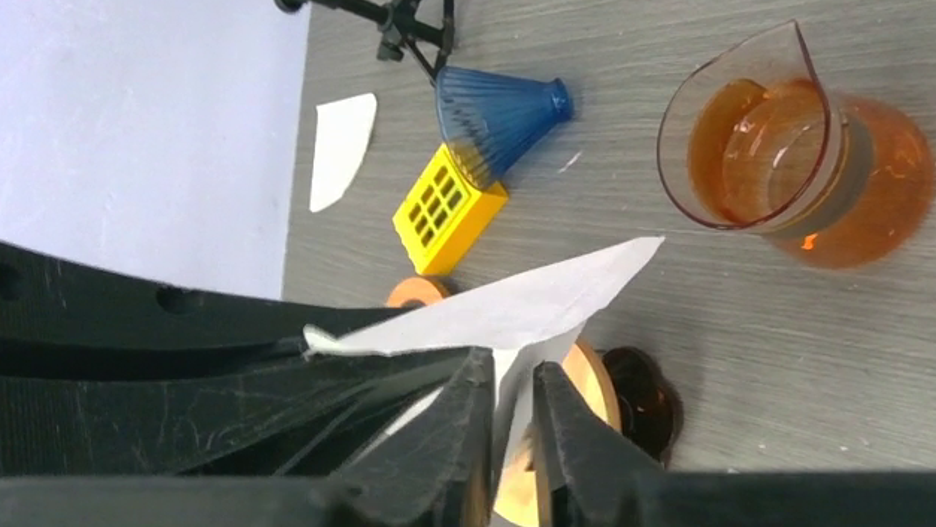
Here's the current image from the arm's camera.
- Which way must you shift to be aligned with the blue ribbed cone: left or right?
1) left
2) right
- 1
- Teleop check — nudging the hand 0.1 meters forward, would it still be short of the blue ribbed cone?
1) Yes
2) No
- 1
